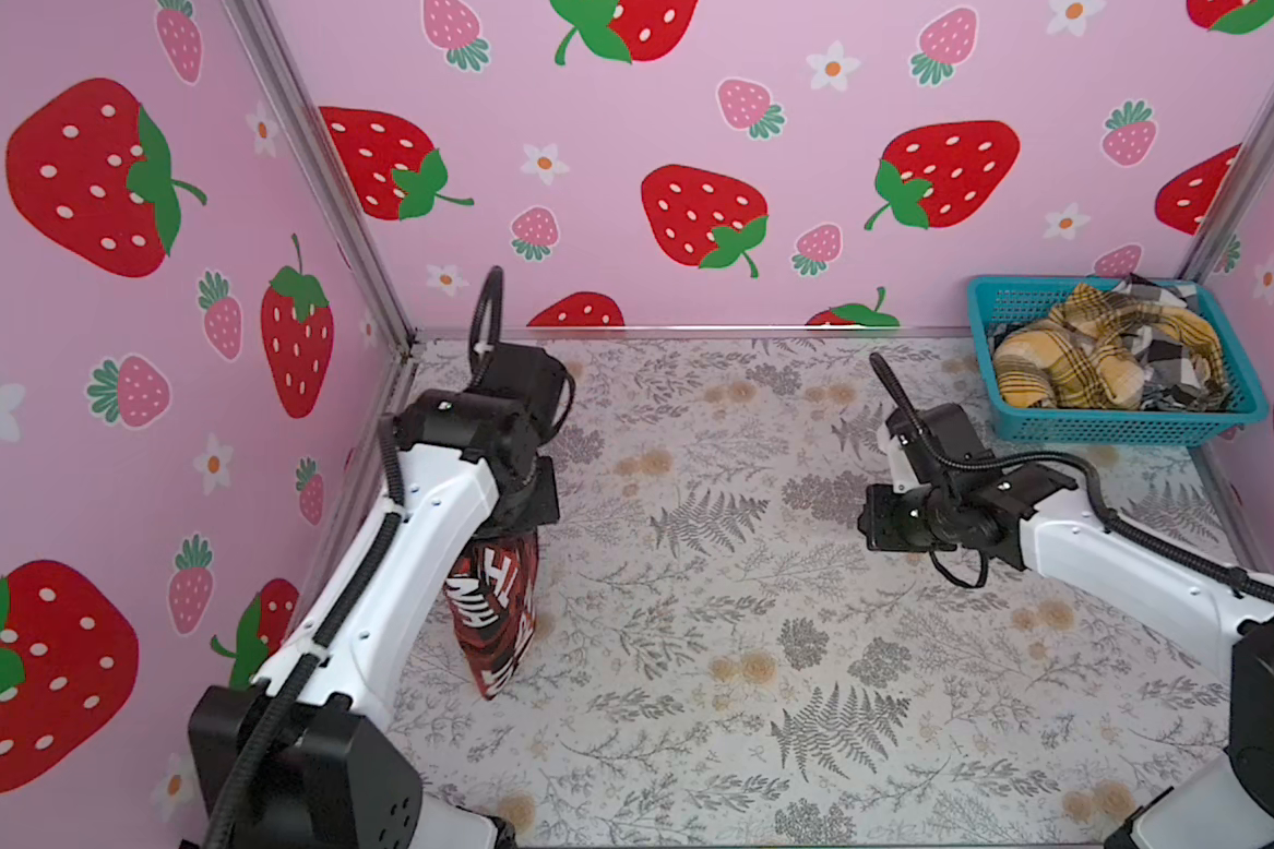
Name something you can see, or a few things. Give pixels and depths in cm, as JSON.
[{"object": "teal plastic basket", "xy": [1063, 354], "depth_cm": 106.1}, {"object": "yellow plaid shirt", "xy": [1094, 353], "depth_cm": 107.6}]
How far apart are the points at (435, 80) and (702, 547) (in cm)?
64.9
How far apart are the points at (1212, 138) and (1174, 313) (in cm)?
23.2
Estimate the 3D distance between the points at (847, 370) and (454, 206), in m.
0.604
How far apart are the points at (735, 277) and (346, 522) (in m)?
0.638
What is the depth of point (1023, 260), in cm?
118.2
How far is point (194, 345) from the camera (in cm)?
82.3
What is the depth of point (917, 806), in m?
0.814
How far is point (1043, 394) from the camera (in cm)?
102.9
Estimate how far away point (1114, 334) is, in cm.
109.2
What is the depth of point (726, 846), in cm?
79.2
